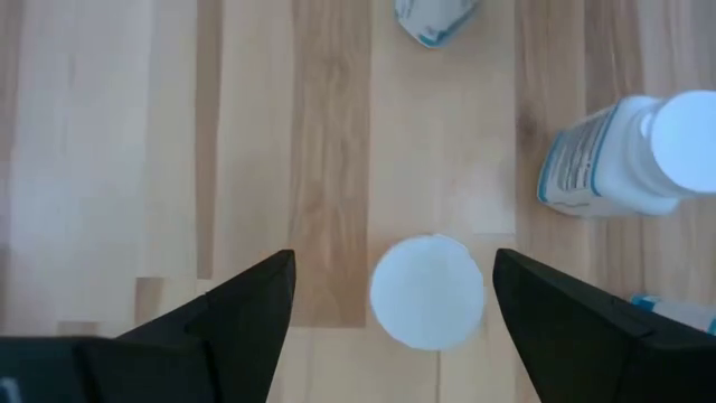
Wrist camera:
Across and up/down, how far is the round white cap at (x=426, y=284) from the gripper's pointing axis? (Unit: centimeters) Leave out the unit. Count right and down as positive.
+1.4, +2.4
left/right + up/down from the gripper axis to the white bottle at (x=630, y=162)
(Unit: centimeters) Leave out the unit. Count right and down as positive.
+9.6, -2.0
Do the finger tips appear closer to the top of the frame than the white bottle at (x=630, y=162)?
no
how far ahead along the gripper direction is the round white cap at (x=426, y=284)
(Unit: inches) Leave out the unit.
1.0
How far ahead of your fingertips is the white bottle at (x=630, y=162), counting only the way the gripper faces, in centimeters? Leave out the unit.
4.6
